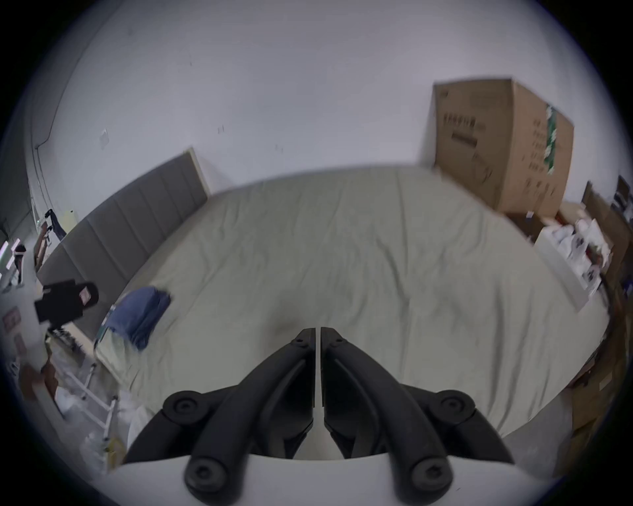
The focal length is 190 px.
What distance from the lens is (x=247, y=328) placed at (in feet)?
1.091

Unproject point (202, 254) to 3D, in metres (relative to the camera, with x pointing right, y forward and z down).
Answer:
(-0.393, 0.571, 0.005)

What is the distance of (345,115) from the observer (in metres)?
0.816

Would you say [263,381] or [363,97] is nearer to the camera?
[263,381]

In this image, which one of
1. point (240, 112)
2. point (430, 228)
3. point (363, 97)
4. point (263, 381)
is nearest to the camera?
point (263, 381)

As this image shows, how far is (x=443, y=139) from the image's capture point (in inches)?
28.80

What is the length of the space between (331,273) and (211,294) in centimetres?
30.3

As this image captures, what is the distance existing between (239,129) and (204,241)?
72.6 cm

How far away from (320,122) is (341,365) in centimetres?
108.7

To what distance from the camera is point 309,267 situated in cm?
43.3

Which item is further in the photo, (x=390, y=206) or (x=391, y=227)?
(x=390, y=206)

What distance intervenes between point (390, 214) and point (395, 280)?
0.861ft

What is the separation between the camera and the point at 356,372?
0.062 m

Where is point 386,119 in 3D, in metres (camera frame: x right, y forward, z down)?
(0.378, 0.800, -0.729)

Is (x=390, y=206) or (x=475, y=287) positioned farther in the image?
(x=390, y=206)

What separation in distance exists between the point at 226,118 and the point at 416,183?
3.592 feet

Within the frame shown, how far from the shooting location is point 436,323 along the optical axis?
26.9 cm

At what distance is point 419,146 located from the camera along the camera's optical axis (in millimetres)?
870

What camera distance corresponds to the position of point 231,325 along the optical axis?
1.121 feet

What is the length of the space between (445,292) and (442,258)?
100 mm

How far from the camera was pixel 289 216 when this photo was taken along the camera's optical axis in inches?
25.49

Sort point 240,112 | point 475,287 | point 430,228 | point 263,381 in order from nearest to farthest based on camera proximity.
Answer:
point 263,381
point 475,287
point 430,228
point 240,112

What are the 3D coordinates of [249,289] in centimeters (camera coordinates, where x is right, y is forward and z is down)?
(-15.5, 41.1, 8.4)
